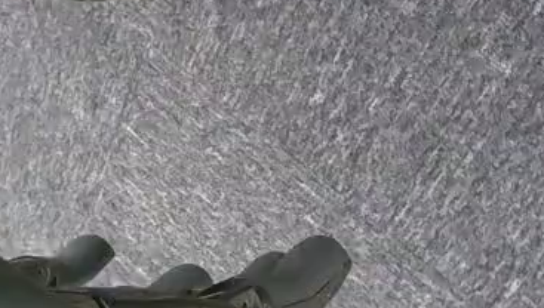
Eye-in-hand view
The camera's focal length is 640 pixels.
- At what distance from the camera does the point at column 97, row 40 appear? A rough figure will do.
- ~98 cm.
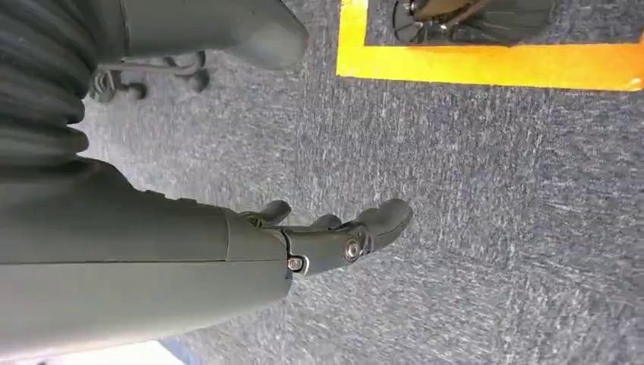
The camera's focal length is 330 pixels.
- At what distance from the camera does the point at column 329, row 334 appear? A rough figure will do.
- ~95 cm.
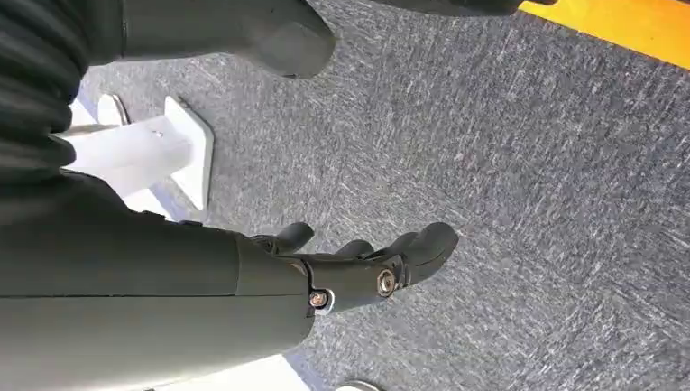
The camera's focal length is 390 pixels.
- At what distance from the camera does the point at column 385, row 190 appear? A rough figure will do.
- ~90 cm.
